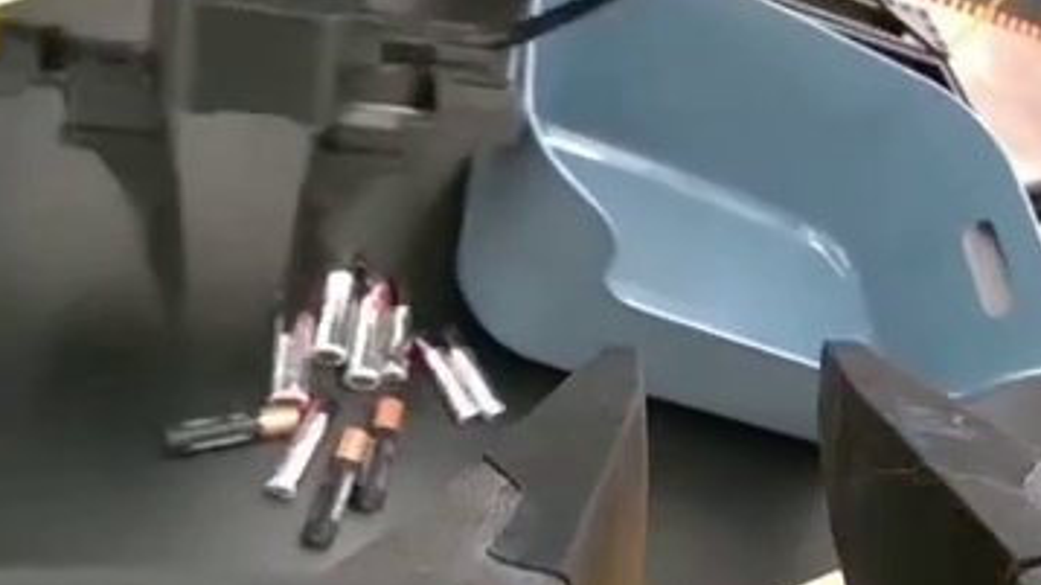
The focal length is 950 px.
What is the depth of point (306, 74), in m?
0.249
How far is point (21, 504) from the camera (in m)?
0.289
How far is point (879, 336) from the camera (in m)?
0.544
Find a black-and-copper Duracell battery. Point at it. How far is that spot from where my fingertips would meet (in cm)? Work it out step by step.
Where the fingertips would meet: at (725, 385), depth ≈ 10.9 cm
Black-and-copper Duracell battery: at (353, 446), depth ≈ 34.5 cm
Forward = object depth - fingertip depth = 34.5 - 10.9 = 23.6 cm
Right of the fingertips ≈ -11.3 cm
Down from the fingertips ≈ 6.3 cm
Total distance = √(forward² + right² + down²) = √(23.6² + (-11.3)² + 6.3²) = 26.9 cm
